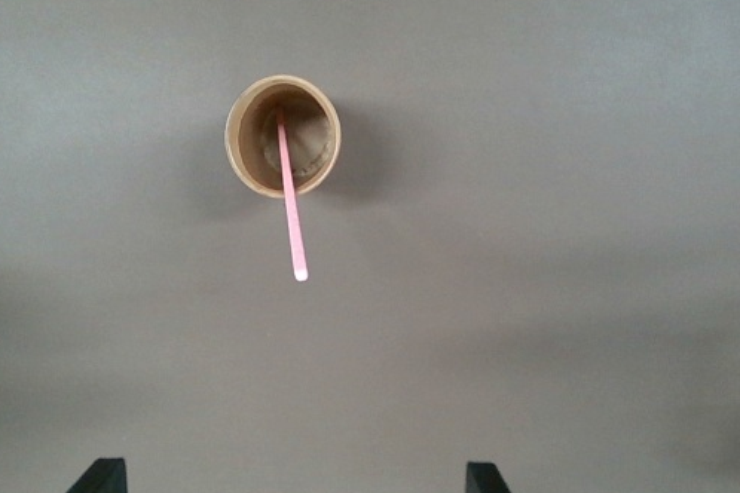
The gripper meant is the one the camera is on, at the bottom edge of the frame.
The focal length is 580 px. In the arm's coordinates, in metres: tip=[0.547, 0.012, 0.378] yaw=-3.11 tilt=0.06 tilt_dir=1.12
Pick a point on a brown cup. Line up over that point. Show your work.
Brown cup: pixel (314, 135)
Going straight down, the gripper lands at: (335, 259)
Gap right in the picture ≈ -0.016 m
Gap up in the picture ≈ 0.114 m
Picture right, in the arm's axes = (cos(yaw), sin(yaw)) = (cos(-3.11), sin(-3.11)) = (-1.000, -0.032)
Picture up, in the arm's axes = (-sin(yaw), cos(yaw)) = (0.032, -1.000)
Move = gap right × picture right + gap up × picture up = -0.016 × (-1.000, -0.032) + 0.114 × (0.032, -1.000) = (0.020, -0.113) m
Goal = tip + move = (0.547, 0.012) + (0.020, -0.113) = (0.567, -0.101) m
Length of the move = √(0.020² + (-0.113)²) = 0.115 m
Already lined up (within 0.02 m)? 0.115 ≥ 0.02, so no
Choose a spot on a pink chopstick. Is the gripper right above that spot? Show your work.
Pink chopstick: pixel (294, 226)
Going straight down, the gripper lands at: (335, 259)
Gap right in the picture ≈ -0.020 m
Gap up in the picture ≈ 0.050 m
Picture right, in the arm's axes = (cos(yaw), sin(yaw)) = (cos(-3.11), sin(-3.11)) = (-1.000, -0.032)
Picture up, in the arm's axes = (-sin(yaw), cos(yaw)) = (0.032, -1.000)
Move = gap right × picture right + gap up × picture up = -0.020 × (-1.000, -0.032) + 0.050 × (0.032, -1.000) = (0.022, -0.049) m
Goal = tip + move = (0.547, 0.012) + (0.022, -0.049) = (0.569, -0.037) m
Length of the move = √(0.022² + (-0.049)²) = 0.054 m
Lined up (within 0.02 m)? 0.054 ≥ 0.02, so no
